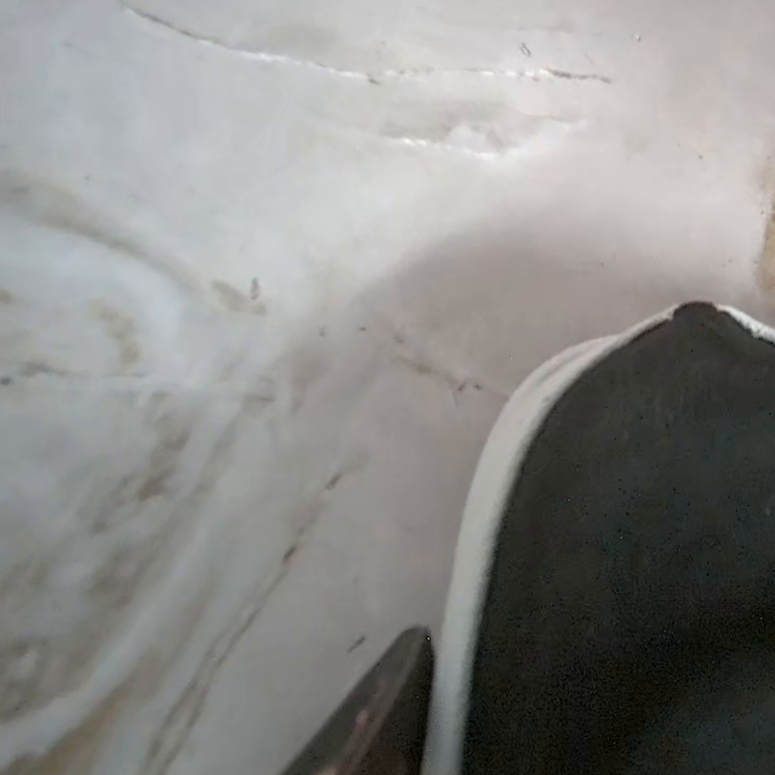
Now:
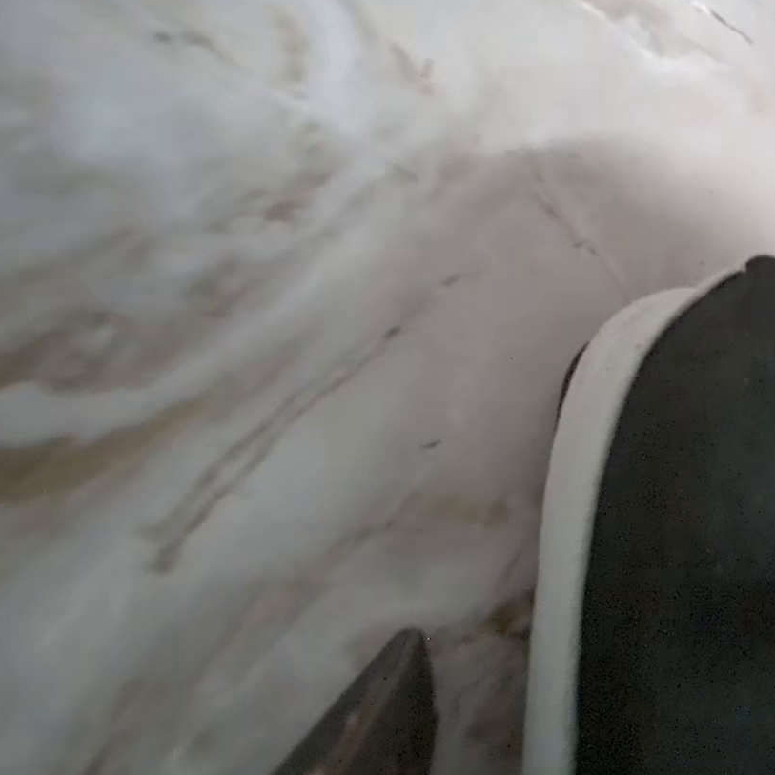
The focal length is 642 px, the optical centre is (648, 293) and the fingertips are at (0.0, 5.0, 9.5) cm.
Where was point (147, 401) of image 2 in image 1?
[84, 701]
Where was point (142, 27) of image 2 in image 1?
out of view
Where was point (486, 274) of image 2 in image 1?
[371, 458]
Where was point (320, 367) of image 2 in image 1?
[230, 612]
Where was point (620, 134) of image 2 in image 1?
[478, 253]
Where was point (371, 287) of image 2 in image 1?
[257, 520]
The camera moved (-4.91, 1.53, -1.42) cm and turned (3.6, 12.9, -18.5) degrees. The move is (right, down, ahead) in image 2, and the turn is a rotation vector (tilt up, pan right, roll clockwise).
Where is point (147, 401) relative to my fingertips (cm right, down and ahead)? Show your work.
Match in image 1: (84, 701)
Lens distortion: small
Without the rotation = (84, 701) rotated by (-3.6, -12.9, 18.5) degrees = (-443, 597)
Shift in x = -443 − 147 = -590 px
Pixels from centre = -443 − 648 = -1091 px
Depth = (focal length × move right − pixels from centre × move ahead) / shift = (642 × (-4.91) − (-1091) × (-1.42)) / (-590) = (-3152.22 − 1549.22) / (-590) = -4701.44 / (-590) = 8.0 cm
Right of the camera = (x − centre x) × depth / focal length = (147 − 648) × 8.0 / 642 = -6.2 cm
Down from the camera = (y − centre y) × depth / focal length = (401 − 293) × 8.0 / 642 = 1.3 cm
From the fingertips = (right, down, depth) − fingertips = (-6.2, 1.3, 8.0) − (0.0, 5.0, 9.5) = (-6.2, -3.7, -1.5) cm
Would closing now pinch that exact spot? no
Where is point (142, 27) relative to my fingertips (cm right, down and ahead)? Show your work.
Match in image 1: out of view, so can't triangulate
Depth ≈ 8.5 cm
Right of the camera ≈ -6.7 cm
Down from the camera ≈ -3.3 cm
From the fingertips = (right, down, depth) − fingertips = (-6.7, -3.3, 8.5) − (0.0, 5.0, 9.5) = (-6.7, -8.3, -1.0) cm
Would closing now pinch that exact spot? no
